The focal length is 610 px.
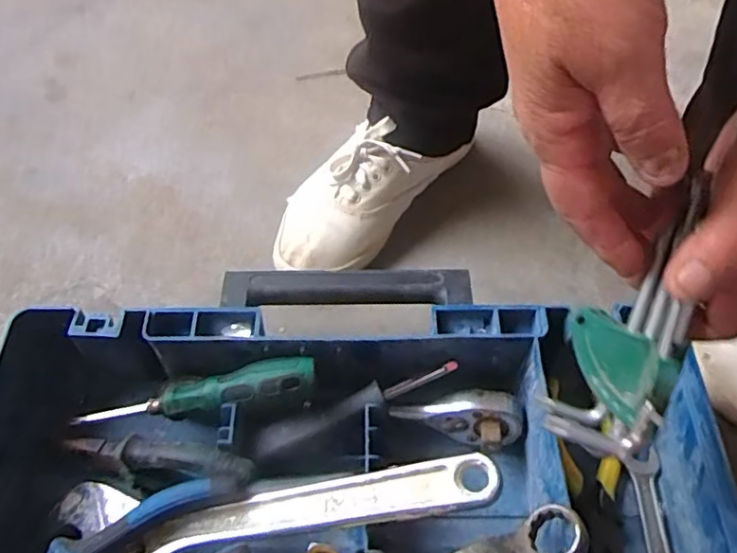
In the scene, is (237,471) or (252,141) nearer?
(237,471)

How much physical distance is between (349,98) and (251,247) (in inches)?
8.48

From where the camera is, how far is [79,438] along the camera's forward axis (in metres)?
0.41

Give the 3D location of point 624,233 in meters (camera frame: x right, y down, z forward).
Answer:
(0.109, -0.018, 0.259)

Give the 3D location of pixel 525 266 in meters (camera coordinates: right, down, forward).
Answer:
(0.141, -0.009, 0.549)

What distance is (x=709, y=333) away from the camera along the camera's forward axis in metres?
0.30

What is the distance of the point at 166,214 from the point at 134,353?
0.638 ft

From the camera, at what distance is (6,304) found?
1.711 feet

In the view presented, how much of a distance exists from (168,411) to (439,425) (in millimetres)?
184

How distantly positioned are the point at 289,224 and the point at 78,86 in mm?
331

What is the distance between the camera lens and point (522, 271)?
547 mm

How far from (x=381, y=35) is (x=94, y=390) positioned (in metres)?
0.34

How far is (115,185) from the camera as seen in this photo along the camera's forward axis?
0.60 meters

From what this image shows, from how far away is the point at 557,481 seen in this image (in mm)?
362

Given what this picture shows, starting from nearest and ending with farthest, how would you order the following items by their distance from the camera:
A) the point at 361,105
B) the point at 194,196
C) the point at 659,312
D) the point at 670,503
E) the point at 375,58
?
the point at 659,312 → the point at 670,503 → the point at 375,58 → the point at 194,196 → the point at 361,105

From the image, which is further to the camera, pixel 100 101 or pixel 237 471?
pixel 100 101

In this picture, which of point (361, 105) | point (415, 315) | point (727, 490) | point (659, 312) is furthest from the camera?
point (361, 105)

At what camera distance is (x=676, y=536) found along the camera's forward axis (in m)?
0.40

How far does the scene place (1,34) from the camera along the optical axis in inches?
28.98

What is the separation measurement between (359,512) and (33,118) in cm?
55.2

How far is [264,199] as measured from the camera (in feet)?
1.93

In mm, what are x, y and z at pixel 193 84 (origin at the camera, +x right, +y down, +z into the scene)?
(-197, -216, 690)
